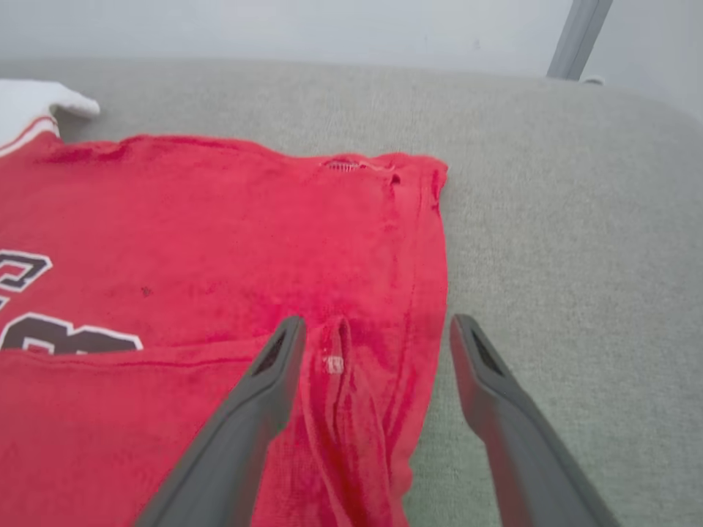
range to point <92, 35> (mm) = 514
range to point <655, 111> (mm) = 298
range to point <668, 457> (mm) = 151
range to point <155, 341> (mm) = 185
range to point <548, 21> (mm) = 434
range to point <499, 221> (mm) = 223
